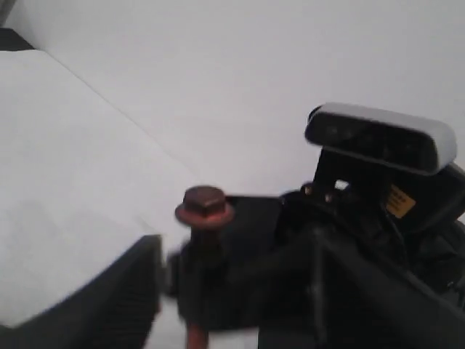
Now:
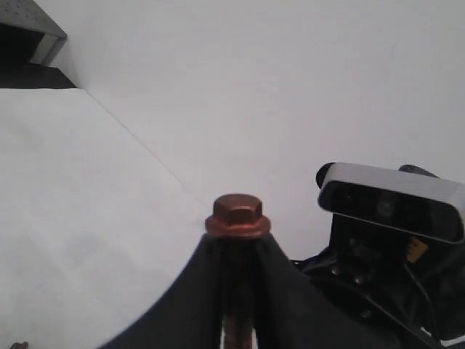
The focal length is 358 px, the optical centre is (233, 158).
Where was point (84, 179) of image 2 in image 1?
[49, 148]
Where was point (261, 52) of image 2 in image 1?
out of view
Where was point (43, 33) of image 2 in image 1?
out of view
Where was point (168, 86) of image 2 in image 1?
[135, 43]
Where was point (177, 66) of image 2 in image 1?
[144, 19]
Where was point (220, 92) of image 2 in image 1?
[193, 47]
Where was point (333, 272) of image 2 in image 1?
moved
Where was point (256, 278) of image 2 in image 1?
on the gripper
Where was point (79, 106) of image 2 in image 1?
[38, 69]
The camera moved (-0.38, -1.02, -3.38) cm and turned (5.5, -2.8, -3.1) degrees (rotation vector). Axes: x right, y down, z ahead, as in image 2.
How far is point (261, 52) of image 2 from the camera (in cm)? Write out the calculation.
Match in image 1: out of view, so can't triangulate
Estimated depth ≈ 60.3 cm
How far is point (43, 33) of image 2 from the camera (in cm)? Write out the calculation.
Match in image 1: out of view, so can't triangulate
Estimated depth ≈ 65.6 cm
